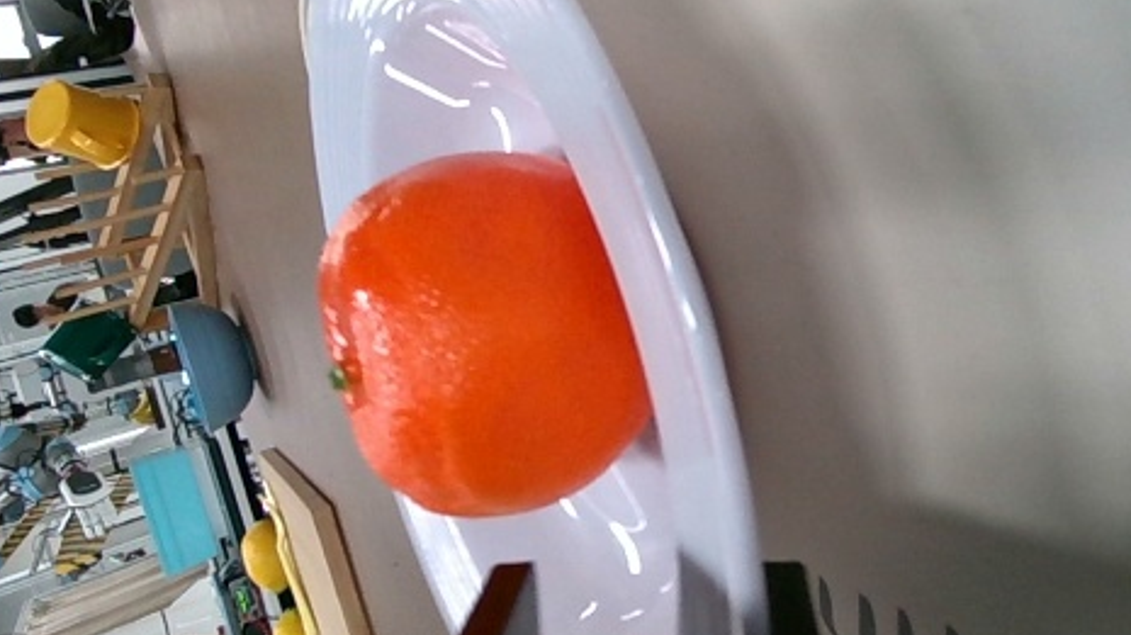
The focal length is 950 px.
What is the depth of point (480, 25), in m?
0.181
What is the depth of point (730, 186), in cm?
17.3
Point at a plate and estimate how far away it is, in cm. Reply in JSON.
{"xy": [414, 45], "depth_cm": 21.7}
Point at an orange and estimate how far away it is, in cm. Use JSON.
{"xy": [487, 339], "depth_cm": 16.1}
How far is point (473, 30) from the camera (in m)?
0.195
